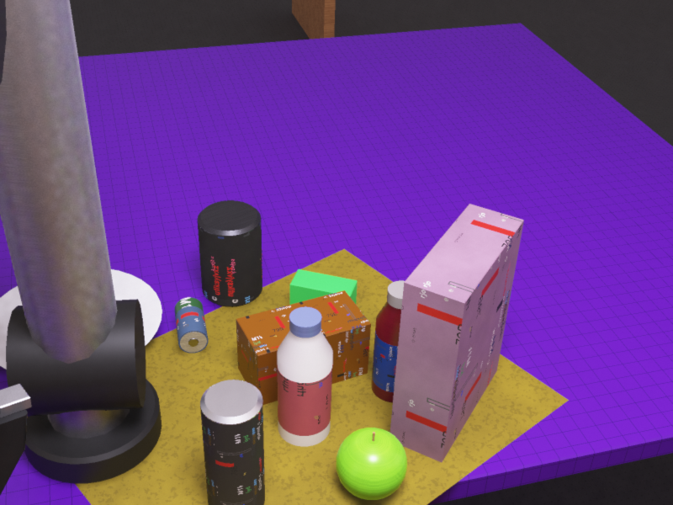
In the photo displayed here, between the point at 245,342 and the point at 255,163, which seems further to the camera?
the point at 255,163

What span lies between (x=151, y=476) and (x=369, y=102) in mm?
879

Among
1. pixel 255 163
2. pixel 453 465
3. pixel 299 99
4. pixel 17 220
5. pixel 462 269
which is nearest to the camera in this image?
pixel 17 220

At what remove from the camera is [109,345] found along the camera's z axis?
2.590ft

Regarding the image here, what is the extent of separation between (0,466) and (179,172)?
3.138 ft

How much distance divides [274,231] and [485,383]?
0.392 m

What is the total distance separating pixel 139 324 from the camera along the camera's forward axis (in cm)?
84.3

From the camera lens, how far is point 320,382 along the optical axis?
0.845 m

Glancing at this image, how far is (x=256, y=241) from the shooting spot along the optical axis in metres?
1.031

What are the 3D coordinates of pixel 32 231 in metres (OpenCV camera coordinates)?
(-0.238, -0.017, 0.694)

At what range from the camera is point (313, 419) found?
86.8 centimetres

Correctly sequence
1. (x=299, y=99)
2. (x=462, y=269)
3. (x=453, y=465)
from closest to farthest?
1. (x=462, y=269)
2. (x=453, y=465)
3. (x=299, y=99)

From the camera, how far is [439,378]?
819mm

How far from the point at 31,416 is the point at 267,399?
23.5 centimetres

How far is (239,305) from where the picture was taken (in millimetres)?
1063

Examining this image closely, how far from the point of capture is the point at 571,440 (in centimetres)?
90.6

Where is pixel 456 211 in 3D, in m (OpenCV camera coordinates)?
(0.171, -0.058, 1.262)

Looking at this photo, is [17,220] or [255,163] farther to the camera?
[255,163]

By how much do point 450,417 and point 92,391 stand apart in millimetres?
333

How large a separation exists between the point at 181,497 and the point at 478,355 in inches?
12.43

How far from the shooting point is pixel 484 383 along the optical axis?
947mm

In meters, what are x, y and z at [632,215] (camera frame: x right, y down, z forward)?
(0.423, -0.052, 1.267)

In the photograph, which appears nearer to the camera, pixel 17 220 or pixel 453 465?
pixel 17 220
